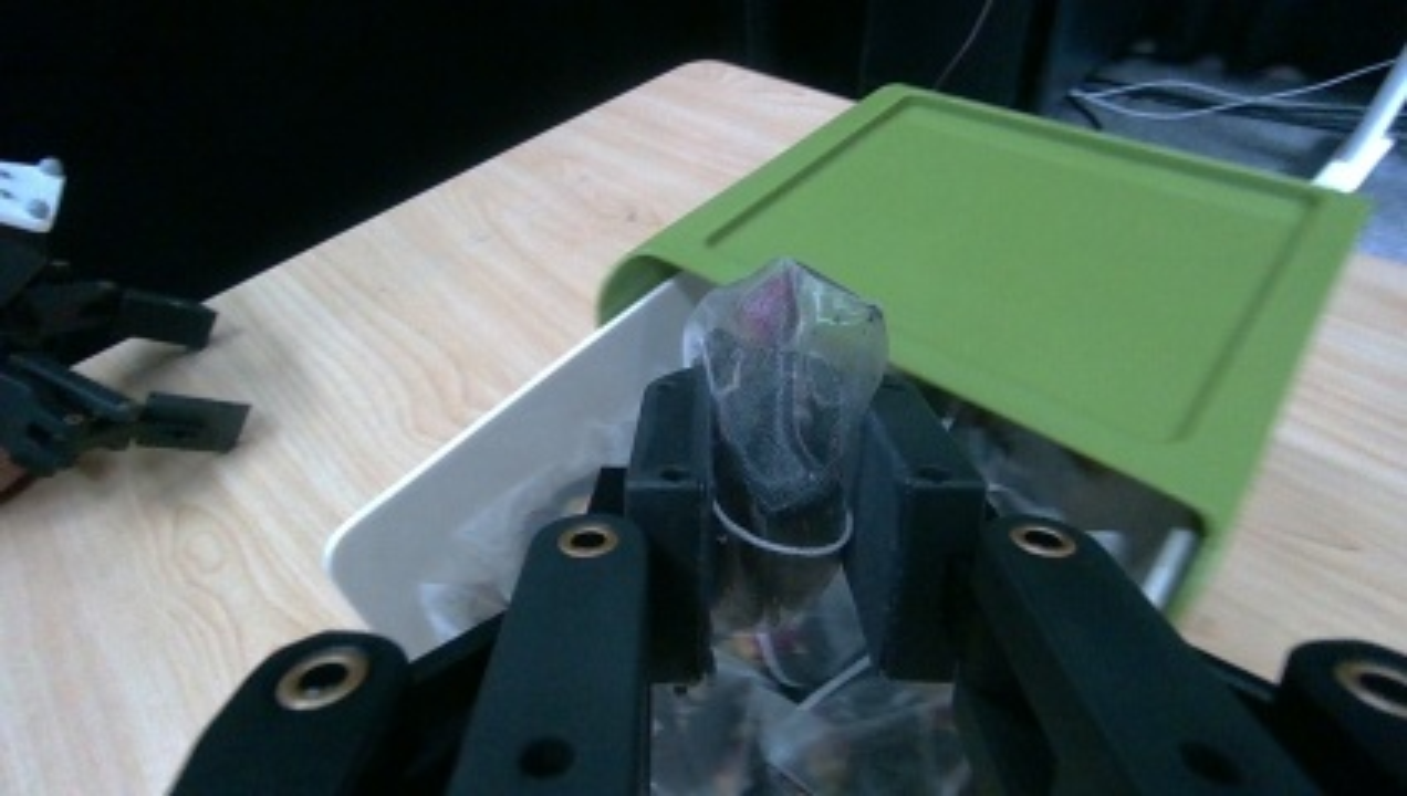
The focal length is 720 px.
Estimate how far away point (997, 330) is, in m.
0.160
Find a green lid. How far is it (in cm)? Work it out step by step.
Pixel: (1096, 273)
Endpoints: (767, 164), (1281, 389)
Apparent size = √((1281 − 767)² + (389 − 164)²) = 561 px
True size ≈ 13.6 cm
Depth = focal length × true size ÷ apparent size = 720 × 13.6 ÷ 561 = 17.5 cm
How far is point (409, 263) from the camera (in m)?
0.426
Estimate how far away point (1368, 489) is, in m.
0.264
